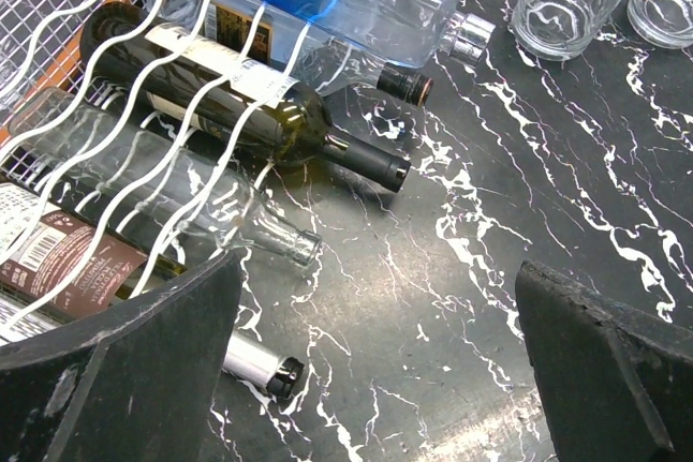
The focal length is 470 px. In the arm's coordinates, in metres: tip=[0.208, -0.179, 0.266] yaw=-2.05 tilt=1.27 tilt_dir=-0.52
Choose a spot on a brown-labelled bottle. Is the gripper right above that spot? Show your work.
Brown-labelled bottle: pixel (33, 249)
Spot straight below the gripper: (343, 348)
Error right in the image ~ -0.211 m
Error up in the image ~ 0.052 m
Image right, in the arm's axes = (cos(yaw), sin(yaw)) = (cos(-2.05), sin(-2.05)) = (-0.461, -0.887)
Image up, in the arm's axes = (-sin(yaw), cos(yaw)) = (0.887, -0.461)
Move = error right * image right + error up * image up = -0.211 * (-0.461, -0.887) + 0.052 * (0.887, -0.461) = (0.143, 0.163) m
New position = tip + move = (0.208, -0.179) + (0.143, 0.163) = (0.351, -0.016) m
Length of the move = sqrt(0.143**2 + 0.163**2) = 0.217 m
Lined up (within 0.02 m)? 0.217 >= 0.02, so no
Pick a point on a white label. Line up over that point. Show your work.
White label: pixel (270, 84)
Spot straight below the gripper: (343, 348)
Error right in the image ~ -0.067 m
Error up in the image ~ 0.195 m
Image right, in the arm's axes = (cos(yaw), sin(yaw)) = (cos(-2.05), sin(-2.05)) = (-0.461, -0.887)
Image up, in the arm's axes = (-sin(yaw), cos(yaw)) = (0.887, -0.461)
Move = error right * image right + error up * image up = -0.067 * (-0.461, -0.887) + 0.195 * (0.887, -0.461) = (0.204, -0.030) m
New position = tip + move = (0.208, -0.179) + (0.204, -0.030) = (0.412, -0.209) m
Length of the move = sqrt(0.204**2 + (-0.030)**2) = 0.206 m
Lined up before the move (within 0.02 m)? 0.206 >= 0.02, so no
